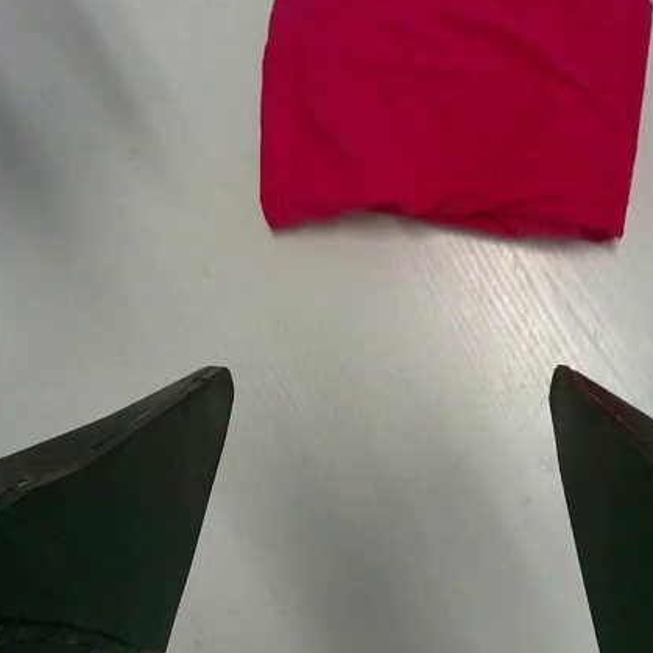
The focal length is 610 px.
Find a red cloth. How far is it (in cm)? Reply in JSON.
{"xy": [454, 80], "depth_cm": 35.9}
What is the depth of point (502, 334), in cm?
37.1
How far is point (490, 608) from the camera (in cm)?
35.0
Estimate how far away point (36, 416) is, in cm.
39.6
